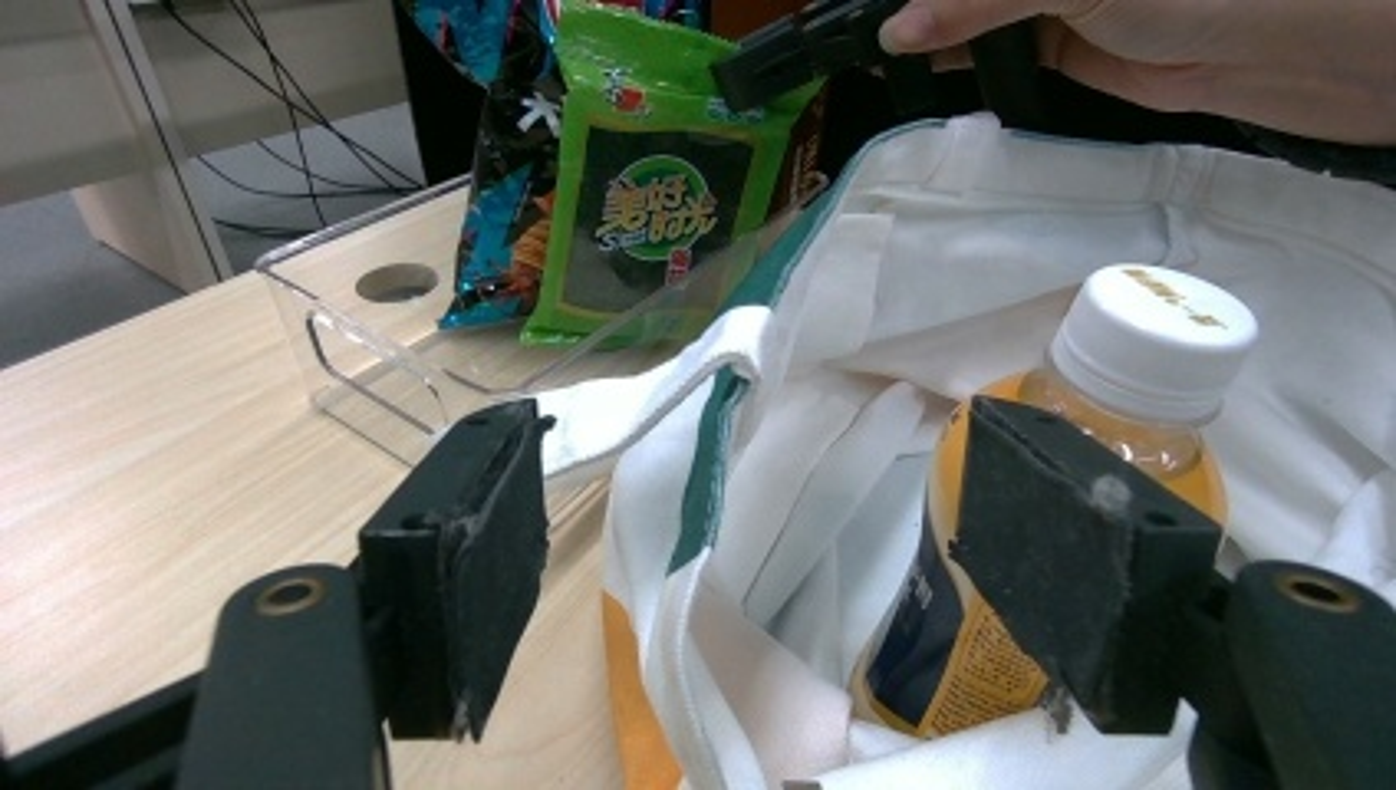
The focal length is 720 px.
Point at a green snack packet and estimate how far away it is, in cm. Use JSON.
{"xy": [666, 159], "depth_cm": 32.9}
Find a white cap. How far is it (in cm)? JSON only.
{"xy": [1157, 337], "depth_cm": 12.3}
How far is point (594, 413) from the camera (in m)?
0.174
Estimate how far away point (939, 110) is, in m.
0.296
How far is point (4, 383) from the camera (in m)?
0.350
